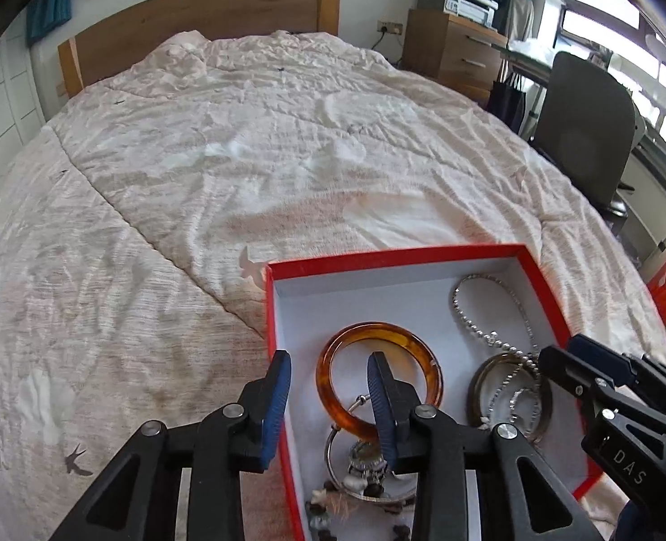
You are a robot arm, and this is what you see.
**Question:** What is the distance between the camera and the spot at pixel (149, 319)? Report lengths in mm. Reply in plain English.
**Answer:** The z-distance from the camera to the spot at pixel (149, 319) is 161 mm.

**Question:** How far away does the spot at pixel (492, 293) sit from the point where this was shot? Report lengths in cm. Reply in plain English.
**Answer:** The spot at pixel (492, 293) has a depth from the camera of 20.1 cm.

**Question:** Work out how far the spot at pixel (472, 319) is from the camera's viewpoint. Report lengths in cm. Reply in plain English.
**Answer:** The camera sees the spot at pixel (472, 319) at a depth of 18.8 cm.

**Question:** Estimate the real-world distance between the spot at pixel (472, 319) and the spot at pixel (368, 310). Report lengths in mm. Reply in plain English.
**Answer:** The actual distance between the spot at pixel (472, 319) and the spot at pixel (368, 310) is close to 82 mm.

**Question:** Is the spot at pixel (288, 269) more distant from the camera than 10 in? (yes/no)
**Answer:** no

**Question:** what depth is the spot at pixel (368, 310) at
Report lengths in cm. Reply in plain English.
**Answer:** In this image, the depth of the spot at pixel (368, 310) is roughly 18.6 cm.

